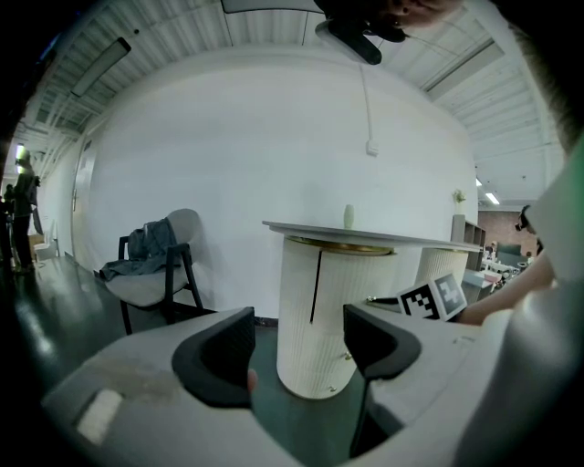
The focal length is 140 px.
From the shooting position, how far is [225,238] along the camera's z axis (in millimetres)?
797

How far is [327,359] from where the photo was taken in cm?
34.9

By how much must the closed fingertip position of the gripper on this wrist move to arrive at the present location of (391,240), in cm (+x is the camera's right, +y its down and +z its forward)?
(16.6, -4.9, 11.1)

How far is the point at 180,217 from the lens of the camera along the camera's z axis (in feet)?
2.38

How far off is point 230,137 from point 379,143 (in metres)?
1.03

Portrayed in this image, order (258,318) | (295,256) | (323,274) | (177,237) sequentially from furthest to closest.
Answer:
(258,318), (177,237), (295,256), (323,274)

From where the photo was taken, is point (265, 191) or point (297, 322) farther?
point (265, 191)

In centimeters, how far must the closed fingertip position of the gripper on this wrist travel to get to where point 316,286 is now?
24.9

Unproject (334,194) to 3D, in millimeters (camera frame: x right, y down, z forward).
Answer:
(243, -267, 813)

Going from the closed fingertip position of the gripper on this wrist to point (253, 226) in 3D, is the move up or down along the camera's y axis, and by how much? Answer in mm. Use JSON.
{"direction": "up", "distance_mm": 120}

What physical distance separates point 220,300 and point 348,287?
0.90 metres

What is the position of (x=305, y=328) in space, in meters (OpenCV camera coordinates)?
(0.030, 0.277, 0.372)

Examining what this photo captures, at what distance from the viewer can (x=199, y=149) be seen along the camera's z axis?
715 mm

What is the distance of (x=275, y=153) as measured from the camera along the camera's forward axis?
2.488ft

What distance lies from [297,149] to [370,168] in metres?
0.50

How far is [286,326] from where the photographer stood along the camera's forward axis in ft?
1.48

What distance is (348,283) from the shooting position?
30.3cm

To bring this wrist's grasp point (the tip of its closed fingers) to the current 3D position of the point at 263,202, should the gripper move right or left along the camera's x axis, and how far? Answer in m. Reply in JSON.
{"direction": "left", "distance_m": 0.197}

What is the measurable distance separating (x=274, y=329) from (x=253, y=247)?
0.61m

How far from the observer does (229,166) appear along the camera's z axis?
2.453ft

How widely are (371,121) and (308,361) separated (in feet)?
4.77

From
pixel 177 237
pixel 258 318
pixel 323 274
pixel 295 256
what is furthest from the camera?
pixel 258 318

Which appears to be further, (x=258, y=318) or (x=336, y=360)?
(x=258, y=318)

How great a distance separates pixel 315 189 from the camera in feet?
2.63

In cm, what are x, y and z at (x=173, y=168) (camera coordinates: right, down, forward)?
(-84.3, -48.4, 71.3)

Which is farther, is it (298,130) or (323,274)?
(298,130)
